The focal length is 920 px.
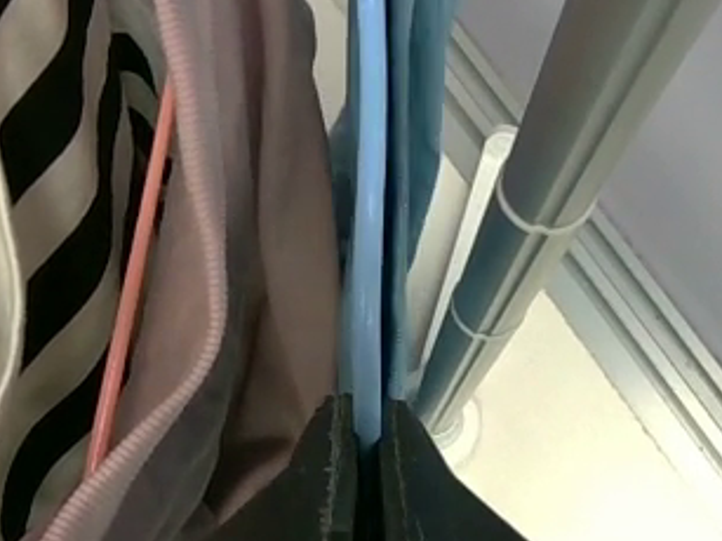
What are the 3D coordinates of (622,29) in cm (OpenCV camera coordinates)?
(3.6, -3.3, 12.7)

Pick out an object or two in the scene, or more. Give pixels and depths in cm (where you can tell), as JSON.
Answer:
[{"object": "light blue hanger", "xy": [372, 81]}, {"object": "rack pole", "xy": [629, 31], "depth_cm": 12.7}]

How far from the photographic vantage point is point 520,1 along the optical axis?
55.1 centimetres

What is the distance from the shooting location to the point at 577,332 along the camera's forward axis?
554 millimetres

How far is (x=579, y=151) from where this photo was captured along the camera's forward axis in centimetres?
16.1

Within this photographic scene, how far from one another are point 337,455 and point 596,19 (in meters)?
0.070

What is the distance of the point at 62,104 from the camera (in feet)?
0.813

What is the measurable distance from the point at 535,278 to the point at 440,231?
339 mm

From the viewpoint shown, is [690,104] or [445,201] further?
[445,201]

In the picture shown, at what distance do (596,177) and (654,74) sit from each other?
0.038m

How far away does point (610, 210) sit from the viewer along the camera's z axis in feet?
1.918

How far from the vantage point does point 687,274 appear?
1.800 feet

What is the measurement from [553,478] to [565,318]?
0.318ft

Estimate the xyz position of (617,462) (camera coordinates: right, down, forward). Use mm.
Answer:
(148, 111, 526)

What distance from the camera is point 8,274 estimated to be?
8.62 inches

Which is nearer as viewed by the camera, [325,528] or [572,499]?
[325,528]

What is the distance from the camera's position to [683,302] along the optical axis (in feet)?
1.870

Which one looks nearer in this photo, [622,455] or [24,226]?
[24,226]
